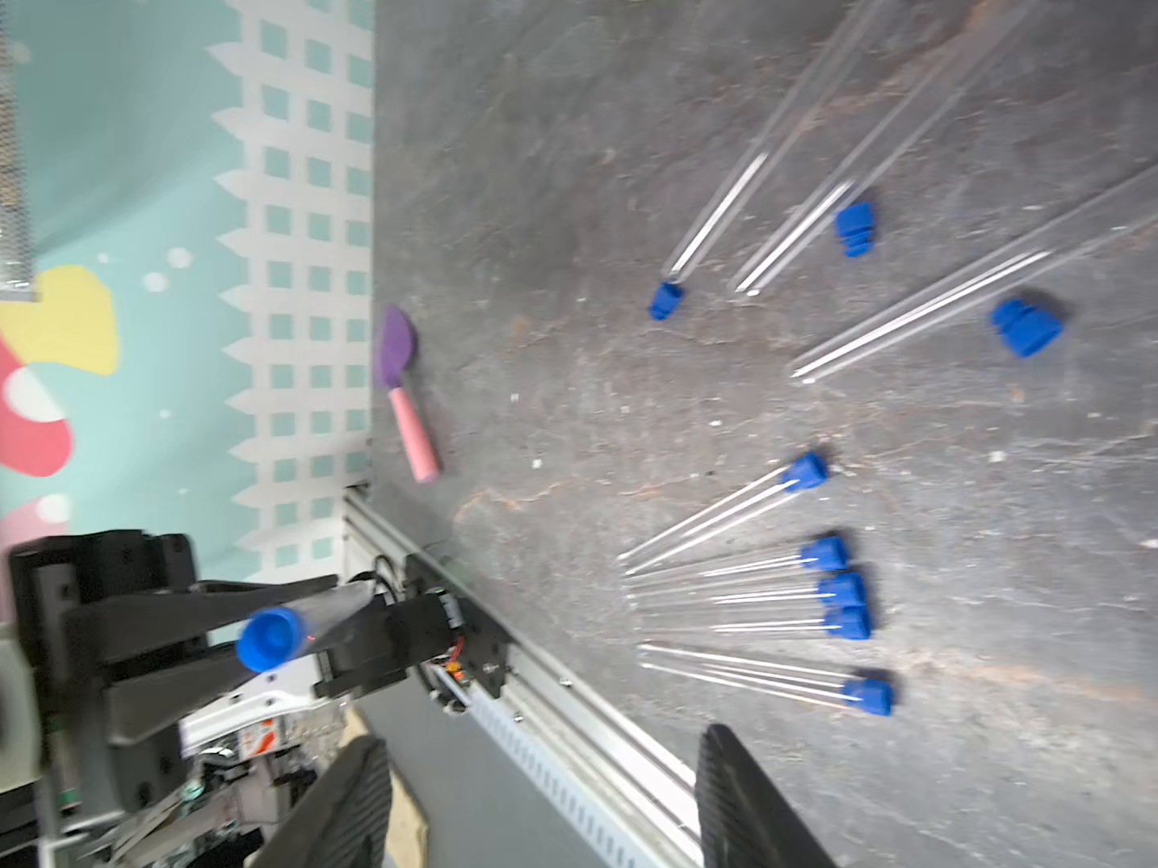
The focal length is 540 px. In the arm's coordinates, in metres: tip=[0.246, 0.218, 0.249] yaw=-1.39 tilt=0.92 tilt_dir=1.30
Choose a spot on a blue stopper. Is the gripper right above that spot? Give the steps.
Blue stopper: pixel (1029, 328)
Going straight down, the gripper lands at: (936, 551)
Gap right in the picture ≈ 0.028 m
Gap up in the picture ≈ 0.090 m
Picture right, in the arm's axes = (cos(yaw), sin(yaw)) = (cos(-1.39), sin(-1.39)) = (0.180, -0.984)
Picture up, in the arm's axes = (-sin(yaw), cos(yaw)) = (0.984, 0.180)
Move = gap right × picture right + gap up × picture up = 0.028 × (0.180, -0.984) + 0.090 × (0.984, 0.180) = (0.094, -0.011) m
Goal = tip + move = (0.246, 0.218) + (0.094, -0.011) = (0.340, 0.207) m
Length of the move = √(0.094² + (-0.011)²) = 0.095 m
Lined up (within 0.02 m)? 0.095 ≥ 0.02, so no
